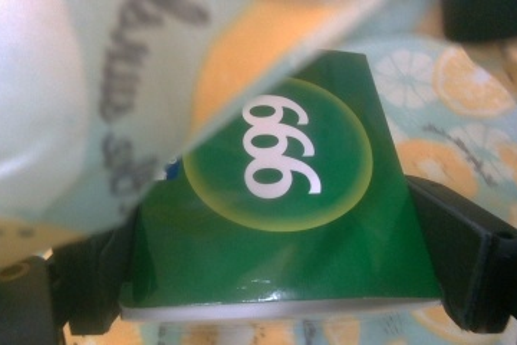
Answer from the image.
What's the actual width across the green box?
6.9 cm

Give the depth of the green box relative to the camera.
7.8 cm

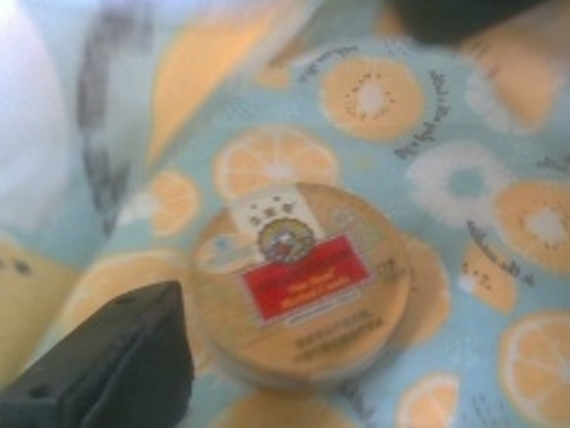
What's the actual width across the round tin?
6.6 cm

Give the depth of the round tin relative to the camera.
16.7 cm

